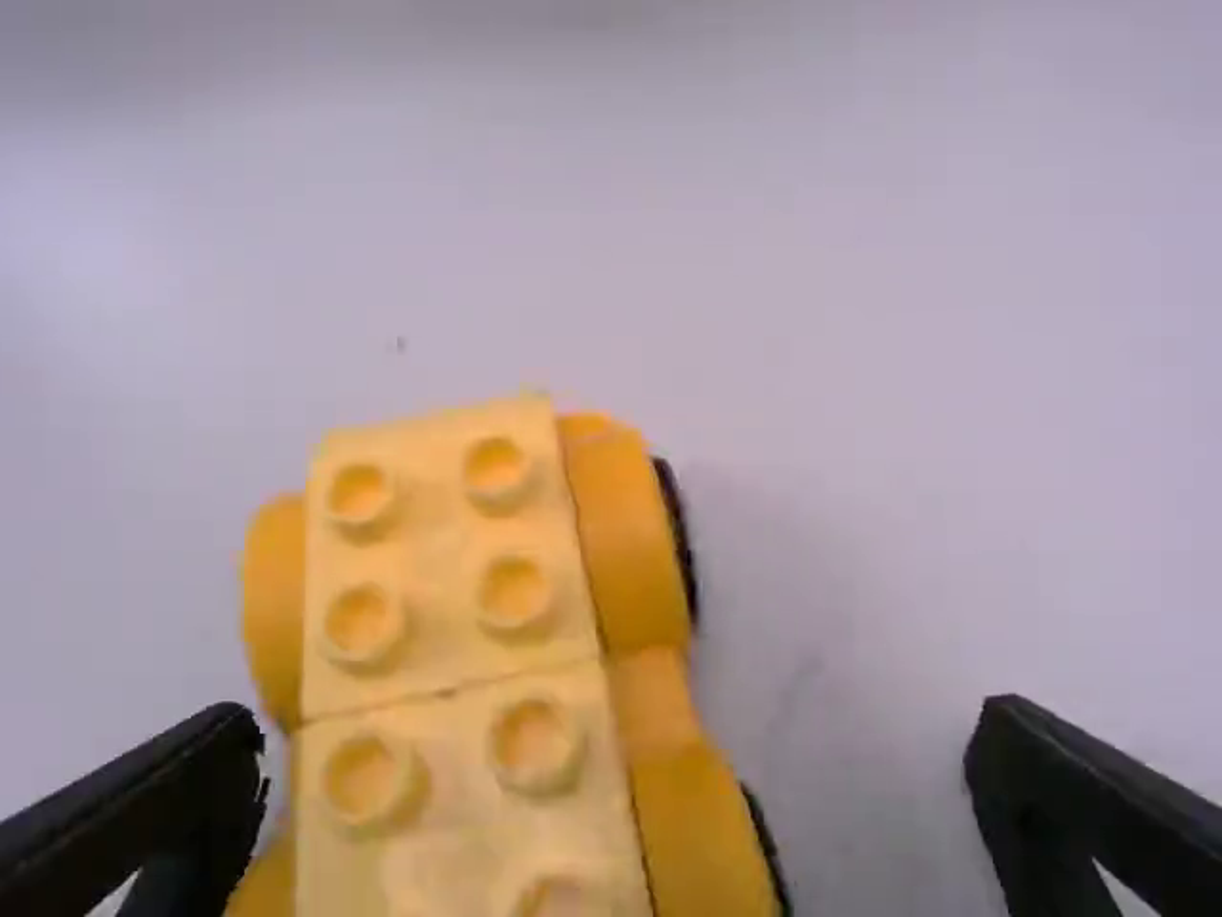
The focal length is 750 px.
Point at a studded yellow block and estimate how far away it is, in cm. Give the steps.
Pixel: (472, 801)
Opposite edges: (300, 789), (627, 789)
Size in the image = 627 − 300 = 327 px
True size ≈ 3.1 cm
Distance from the camera = focal length × true size / size in the image = 750 × 3.1 / 327 = 7.1 cm
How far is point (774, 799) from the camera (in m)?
0.106
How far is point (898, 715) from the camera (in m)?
0.111
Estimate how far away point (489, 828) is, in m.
0.069
